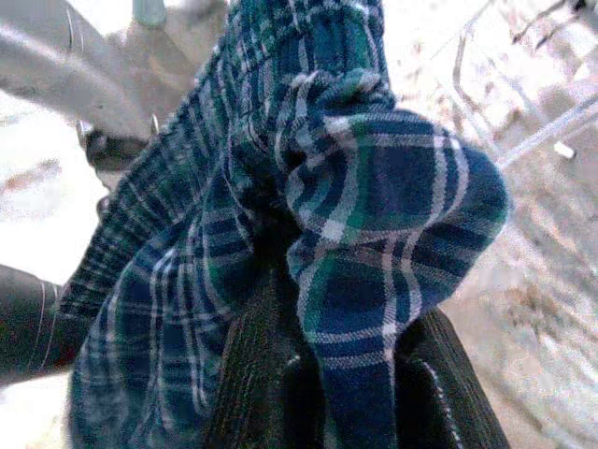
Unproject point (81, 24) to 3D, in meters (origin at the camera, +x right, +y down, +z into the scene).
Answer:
(-0.188, -0.169, 0.330)

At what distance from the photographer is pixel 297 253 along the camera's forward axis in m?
0.07

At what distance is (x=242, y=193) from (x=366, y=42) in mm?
38

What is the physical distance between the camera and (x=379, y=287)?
61mm

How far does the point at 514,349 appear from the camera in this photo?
0.95 metres

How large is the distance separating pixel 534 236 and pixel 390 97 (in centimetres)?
118.9

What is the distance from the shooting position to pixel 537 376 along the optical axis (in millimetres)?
941

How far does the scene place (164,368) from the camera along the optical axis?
0.313ft

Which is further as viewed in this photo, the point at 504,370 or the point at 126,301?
the point at 504,370

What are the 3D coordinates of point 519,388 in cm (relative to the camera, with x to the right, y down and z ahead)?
(53.6, 40.9, 92.0)

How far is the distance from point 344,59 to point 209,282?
0.177 ft

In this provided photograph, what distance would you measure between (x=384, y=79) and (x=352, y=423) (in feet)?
0.19

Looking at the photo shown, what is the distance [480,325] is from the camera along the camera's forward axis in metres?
0.95

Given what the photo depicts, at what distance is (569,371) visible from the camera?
96.3 centimetres

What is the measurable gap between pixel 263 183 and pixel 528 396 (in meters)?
1.10

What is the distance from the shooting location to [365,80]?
65 mm

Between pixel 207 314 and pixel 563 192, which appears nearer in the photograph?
pixel 207 314

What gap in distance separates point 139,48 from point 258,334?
1098 mm

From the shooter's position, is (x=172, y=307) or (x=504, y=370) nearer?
(x=172, y=307)

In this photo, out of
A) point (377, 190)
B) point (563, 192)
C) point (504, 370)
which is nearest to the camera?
point (377, 190)

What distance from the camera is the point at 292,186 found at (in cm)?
6.6

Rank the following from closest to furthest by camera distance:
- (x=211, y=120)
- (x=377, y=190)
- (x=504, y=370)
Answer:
(x=377, y=190) → (x=211, y=120) → (x=504, y=370)

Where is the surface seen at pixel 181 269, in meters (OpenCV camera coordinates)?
(-0.029, 0.012, 0.094)
